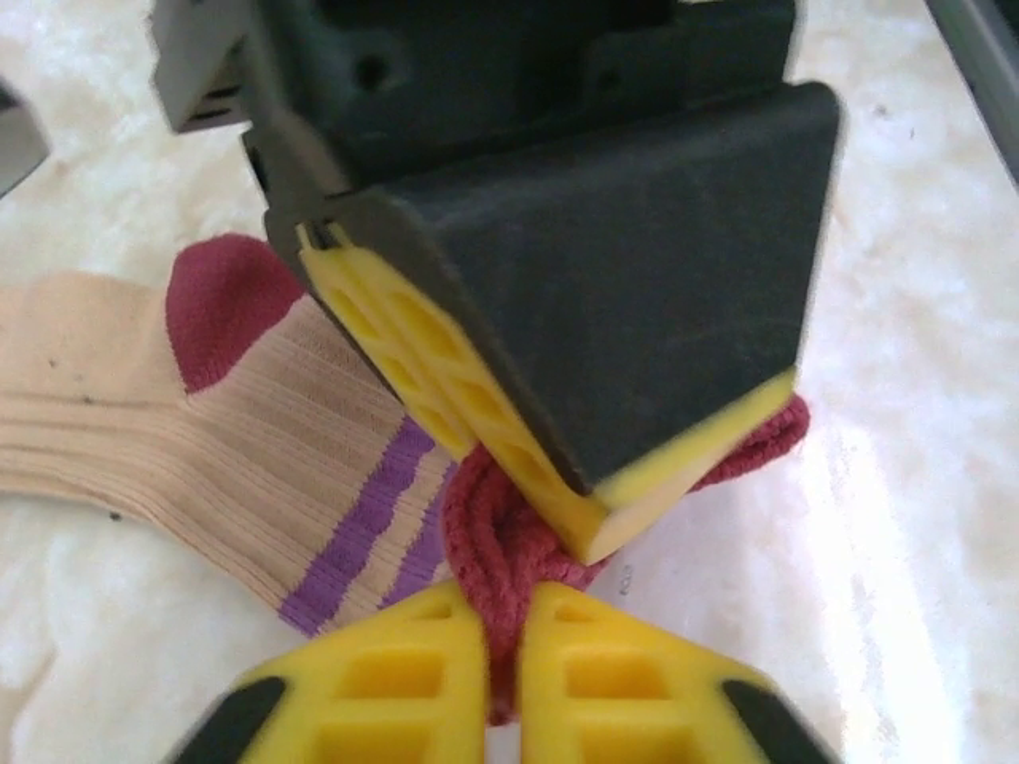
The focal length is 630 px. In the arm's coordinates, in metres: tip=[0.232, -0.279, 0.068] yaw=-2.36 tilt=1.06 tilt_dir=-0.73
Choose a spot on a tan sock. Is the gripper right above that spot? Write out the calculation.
Tan sock: at (239, 460)
Spot straight below the gripper: (504, 615)
Error right in the picture ≈ -0.075 m
Error up in the picture ≈ 0.053 m
Picture right, in the arm's axes = (cos(yaw), sin(yaw)) = (cos(-2.36), sin(-2.36)) = (-0.710, -0.704)
Picture up, in the arm's axes = (-sin(yaw), cos(yaw)) = (0.704, -0.710)
Move = error right * picture right + error up * picture up = -0.075 * (-0.710, -0.704) + 0.053 * (0.704, -0.710) = (0.091, 0.015) m
Goal = tip + move = (0.232, -0.279) + (0.091, 0.015) = (0.323, -0.264) m
Distance to move = sqrt(0.091^2 + 0.015^2) = 0.092 m
Lined up (within 0.02 m)? 0.092 >= 0.02, so no
